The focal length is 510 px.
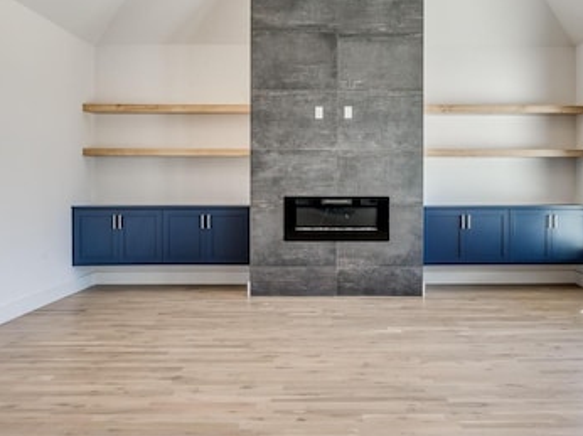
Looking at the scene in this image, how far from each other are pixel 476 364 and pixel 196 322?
2434mm

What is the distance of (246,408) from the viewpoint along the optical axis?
2.82 metres

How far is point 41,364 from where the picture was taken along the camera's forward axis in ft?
12.1

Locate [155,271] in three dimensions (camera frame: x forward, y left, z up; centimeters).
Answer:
(645, 159, -63)

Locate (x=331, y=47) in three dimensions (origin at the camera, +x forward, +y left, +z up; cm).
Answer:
(539, -44, 182)

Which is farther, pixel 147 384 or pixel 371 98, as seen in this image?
pixel 371 98

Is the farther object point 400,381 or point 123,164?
point 123,164

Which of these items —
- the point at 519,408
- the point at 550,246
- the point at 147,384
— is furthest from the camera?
the point at 550,246

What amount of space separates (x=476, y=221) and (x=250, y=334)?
2.96 meters

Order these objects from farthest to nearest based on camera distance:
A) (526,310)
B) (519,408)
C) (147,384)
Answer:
(526,310) > (147,384) > (519,408)

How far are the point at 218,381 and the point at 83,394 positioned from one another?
74cm

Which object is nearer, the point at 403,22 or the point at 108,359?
the point at 108,359

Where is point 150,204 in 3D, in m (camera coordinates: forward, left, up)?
(6.47, 1.67, 0.18)

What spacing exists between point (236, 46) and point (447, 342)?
435cm

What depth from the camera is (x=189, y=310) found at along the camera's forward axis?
5114 millimetres

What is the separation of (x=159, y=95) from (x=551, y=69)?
16.0 feet

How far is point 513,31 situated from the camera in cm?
585

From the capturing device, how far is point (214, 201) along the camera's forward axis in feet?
21.2

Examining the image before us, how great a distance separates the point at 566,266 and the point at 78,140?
590cm

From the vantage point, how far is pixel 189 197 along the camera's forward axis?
6.50 meters

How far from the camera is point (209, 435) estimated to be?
254 cm

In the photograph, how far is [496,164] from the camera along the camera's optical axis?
607cm

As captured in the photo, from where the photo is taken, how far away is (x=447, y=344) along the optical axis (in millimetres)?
3792
